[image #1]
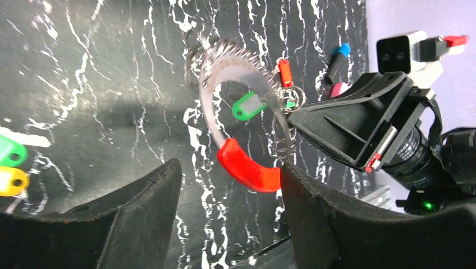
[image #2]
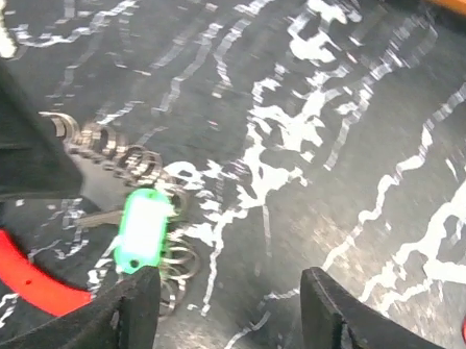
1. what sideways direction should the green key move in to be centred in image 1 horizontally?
right
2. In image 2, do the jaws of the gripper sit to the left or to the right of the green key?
right
